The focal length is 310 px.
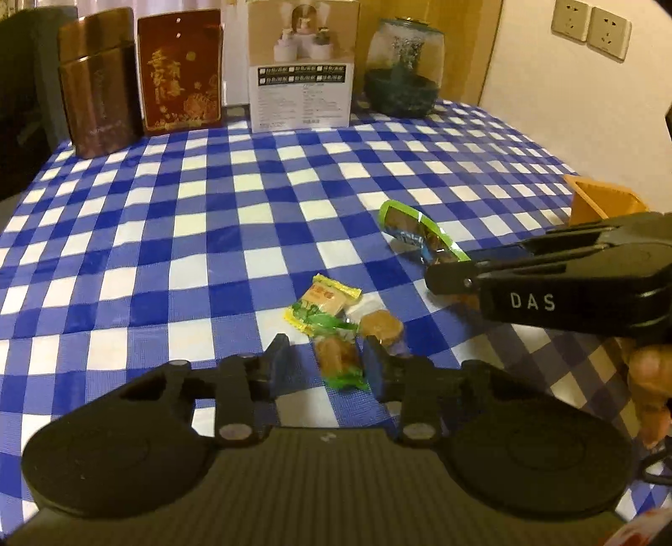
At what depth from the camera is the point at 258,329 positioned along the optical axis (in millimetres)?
178

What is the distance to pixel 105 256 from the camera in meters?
0.201

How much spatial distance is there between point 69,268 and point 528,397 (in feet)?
0.941

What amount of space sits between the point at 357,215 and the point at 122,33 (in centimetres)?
37.2

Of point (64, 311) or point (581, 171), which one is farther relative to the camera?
point (581, 171)

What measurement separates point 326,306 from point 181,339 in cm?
8.8

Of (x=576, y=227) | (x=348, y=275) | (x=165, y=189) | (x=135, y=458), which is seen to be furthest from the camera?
(x=165, y=189)

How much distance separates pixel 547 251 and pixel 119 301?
27.0cm

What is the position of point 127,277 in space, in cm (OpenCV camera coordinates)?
(-14.1, 0.8, 19.1)

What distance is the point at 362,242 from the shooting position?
241 mm

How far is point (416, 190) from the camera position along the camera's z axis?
0.991ft

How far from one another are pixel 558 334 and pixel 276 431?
226mm

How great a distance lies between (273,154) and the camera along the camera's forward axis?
33.1cm

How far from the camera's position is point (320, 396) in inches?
6.01

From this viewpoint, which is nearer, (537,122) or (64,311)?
(64,311)

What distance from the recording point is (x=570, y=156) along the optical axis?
0.431m

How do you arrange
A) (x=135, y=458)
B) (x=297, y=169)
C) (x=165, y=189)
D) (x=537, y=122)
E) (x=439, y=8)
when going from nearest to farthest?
1. (x=135, y=458)
2. (x=165, y=189)
3. (x=297, y=169)
4. (x=439, y=8)
5. (x=537, y=122)

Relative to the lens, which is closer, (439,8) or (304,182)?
(304,182)

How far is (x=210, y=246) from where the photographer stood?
0.222 metres

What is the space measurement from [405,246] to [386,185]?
3.46 inches

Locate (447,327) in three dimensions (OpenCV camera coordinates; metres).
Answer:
(0.078, 0.040, 0.189)

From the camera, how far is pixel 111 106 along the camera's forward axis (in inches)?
11.38

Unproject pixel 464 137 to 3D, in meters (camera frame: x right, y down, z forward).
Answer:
(0.218, -0.201, 0.433)
